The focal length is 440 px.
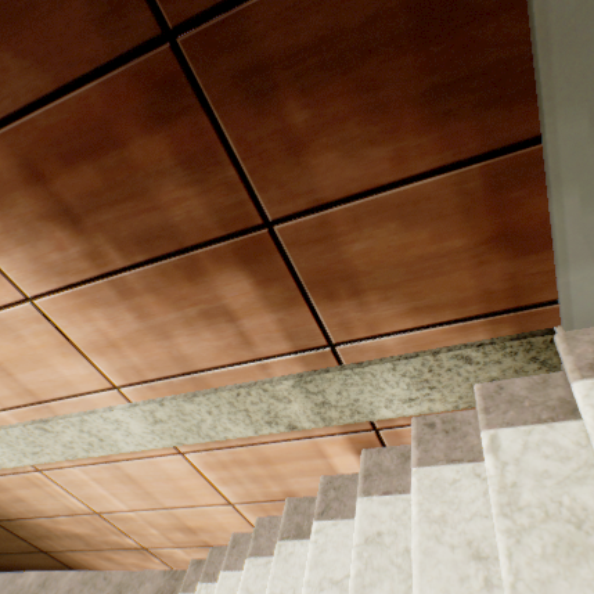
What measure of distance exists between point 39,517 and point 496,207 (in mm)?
3417

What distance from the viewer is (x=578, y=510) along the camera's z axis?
41.7 inches

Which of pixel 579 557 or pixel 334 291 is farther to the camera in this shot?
pixel 334 291

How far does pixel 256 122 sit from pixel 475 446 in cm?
126

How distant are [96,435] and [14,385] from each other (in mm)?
419

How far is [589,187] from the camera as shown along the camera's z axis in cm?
103

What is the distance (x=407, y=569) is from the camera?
145 centimetres

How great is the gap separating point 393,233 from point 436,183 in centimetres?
18

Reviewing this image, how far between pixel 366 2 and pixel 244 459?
1.88 meters

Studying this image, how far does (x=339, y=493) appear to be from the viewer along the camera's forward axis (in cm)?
198

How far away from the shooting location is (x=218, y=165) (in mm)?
1219

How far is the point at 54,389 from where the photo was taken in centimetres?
204

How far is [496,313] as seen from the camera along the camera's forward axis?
1335 mm

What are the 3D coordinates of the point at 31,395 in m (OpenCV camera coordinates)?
(-1.21, 0.46, 2.11)

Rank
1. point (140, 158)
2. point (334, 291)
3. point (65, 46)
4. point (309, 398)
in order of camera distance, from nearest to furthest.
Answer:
1. point (65, 46)
2. point (140, 158)
3. point (334, 291)
4. point (309, 398)

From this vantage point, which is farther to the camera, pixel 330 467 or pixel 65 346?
pixel 330 467

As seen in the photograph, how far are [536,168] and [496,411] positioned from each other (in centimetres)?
76

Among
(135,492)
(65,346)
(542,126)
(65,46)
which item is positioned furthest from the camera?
(135,492)

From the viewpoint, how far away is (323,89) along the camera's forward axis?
1049 millimetres

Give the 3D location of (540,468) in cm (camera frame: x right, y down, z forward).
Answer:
(68, 48, 118)

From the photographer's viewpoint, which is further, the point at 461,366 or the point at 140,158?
the point at 461,366

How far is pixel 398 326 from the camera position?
1.44m

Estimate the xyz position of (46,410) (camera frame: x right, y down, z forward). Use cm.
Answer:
(-118, 54, 217)
